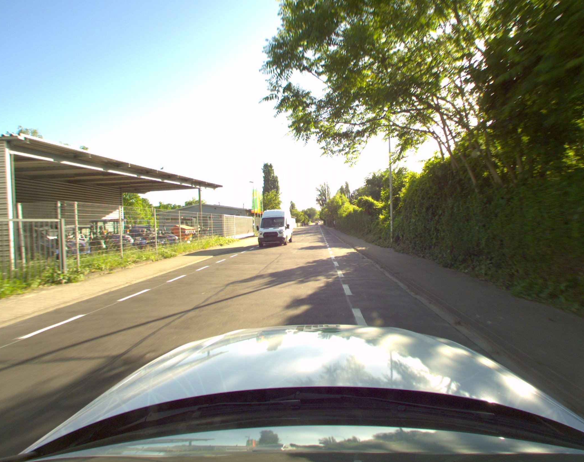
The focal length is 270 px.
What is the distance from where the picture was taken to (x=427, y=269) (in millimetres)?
7659

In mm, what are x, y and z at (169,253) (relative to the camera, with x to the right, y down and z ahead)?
(-6732, 1189, 15739)

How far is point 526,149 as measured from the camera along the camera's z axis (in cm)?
429

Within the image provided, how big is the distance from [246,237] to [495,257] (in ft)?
96.8

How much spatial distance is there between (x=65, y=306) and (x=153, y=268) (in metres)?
5.44

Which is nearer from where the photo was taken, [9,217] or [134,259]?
[9,217]

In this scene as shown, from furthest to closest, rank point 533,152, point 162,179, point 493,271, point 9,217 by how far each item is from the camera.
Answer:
1. point 162,179
2. point 9,217
3. point 493,271
4. point 533,152

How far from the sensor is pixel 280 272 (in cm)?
894

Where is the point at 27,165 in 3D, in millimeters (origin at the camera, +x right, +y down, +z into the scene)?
(-11432, -2846, 12744)

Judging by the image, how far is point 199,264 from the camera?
12755mm

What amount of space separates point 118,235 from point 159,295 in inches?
287

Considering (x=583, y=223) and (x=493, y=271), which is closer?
(x=583, y=223)

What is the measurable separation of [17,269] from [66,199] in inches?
520

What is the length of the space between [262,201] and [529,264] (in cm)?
4192

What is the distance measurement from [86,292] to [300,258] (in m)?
7.45

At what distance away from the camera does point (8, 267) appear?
31.0 ft

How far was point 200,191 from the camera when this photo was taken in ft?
81.7

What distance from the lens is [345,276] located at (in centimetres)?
779

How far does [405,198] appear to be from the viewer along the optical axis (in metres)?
12.5

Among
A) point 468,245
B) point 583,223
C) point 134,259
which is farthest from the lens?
point 134,259

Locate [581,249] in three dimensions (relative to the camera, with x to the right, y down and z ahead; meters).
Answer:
(4.25, 0.27, 3.62)

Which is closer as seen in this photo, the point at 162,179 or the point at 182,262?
the point at 182,262

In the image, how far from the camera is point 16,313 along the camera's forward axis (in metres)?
6.42
